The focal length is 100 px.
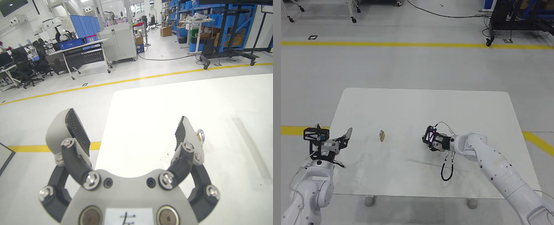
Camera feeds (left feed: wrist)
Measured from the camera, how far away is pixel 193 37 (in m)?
2.599

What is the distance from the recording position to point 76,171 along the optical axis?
0.064m

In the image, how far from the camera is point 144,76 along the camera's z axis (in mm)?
2239

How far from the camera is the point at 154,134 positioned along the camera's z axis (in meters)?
0.327

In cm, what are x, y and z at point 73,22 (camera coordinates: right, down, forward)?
(-281.1, -430.7, 452.2)

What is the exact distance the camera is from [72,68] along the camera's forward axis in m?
3.223

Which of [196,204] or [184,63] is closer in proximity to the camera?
[196,204]

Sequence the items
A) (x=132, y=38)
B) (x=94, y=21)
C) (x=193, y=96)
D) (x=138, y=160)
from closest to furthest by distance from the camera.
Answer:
(x=138, y=160) < (x=193, y=96) < (x=132, y=38) < (x=94, y=21)

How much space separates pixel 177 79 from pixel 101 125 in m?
1.610

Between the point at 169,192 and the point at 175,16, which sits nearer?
the point at 169,192

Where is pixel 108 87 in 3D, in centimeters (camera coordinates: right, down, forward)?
(-48.6, -52.1, 210.4)

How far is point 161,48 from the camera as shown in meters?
3.570

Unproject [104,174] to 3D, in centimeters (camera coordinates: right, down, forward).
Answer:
(-1.8, 3.9, 6.3)

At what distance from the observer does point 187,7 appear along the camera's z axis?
320.8cm

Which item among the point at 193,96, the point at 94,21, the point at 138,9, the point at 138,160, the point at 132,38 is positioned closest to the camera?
the point at 138,160

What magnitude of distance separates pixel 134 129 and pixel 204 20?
3.321 m

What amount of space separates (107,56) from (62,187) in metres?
3.575

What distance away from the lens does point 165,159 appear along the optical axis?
0.270 m

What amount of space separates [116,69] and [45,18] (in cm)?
472.4

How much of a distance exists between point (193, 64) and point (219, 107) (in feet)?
8.024

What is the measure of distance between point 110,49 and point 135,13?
15.581 ft

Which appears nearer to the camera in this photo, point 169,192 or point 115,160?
point 169,192

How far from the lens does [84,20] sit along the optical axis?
4496 millimetres
